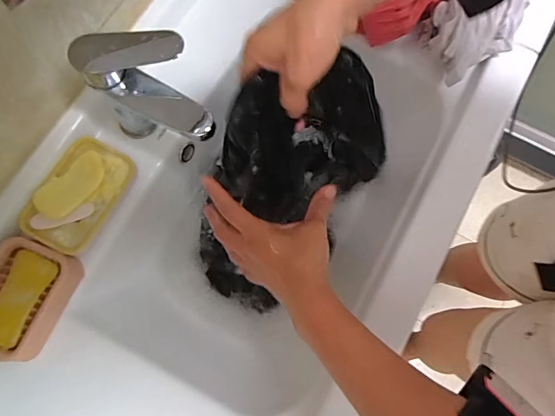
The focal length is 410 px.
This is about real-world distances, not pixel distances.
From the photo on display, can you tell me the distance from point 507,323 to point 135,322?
500 mm

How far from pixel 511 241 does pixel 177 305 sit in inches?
18.33

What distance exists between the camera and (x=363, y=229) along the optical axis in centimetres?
56.9

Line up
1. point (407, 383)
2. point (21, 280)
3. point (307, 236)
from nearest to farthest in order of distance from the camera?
point (407, 383)
point (307, 236)
point (21, 280)

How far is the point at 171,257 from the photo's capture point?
590 mm

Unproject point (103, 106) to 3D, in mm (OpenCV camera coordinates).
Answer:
(-214, -125, 528)

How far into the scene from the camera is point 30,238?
19.61 inches

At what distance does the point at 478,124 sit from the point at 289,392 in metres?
0.410

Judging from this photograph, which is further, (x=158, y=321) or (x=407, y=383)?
(x=158, y=321)

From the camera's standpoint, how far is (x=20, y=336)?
46.8cm

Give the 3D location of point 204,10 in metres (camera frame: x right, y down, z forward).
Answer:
(-0.100, -0.275, 0.584)

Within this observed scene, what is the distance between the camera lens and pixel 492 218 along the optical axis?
0.689 metres

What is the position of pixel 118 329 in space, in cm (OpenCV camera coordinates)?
(-19.1, 14.7, 51.5)

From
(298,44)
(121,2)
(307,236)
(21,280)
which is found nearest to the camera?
(298,44)

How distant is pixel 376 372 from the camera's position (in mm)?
305

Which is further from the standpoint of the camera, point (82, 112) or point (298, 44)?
point (82, 112)

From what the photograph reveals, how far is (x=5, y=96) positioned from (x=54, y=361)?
29.7 cm

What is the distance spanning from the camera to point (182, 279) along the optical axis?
58.3cm

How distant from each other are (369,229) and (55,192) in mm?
393

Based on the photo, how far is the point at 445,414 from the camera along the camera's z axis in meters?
0.269

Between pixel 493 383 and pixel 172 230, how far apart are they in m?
0.441

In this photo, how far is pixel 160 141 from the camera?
21.53 inches

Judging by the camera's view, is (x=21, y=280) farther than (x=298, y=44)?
Yes
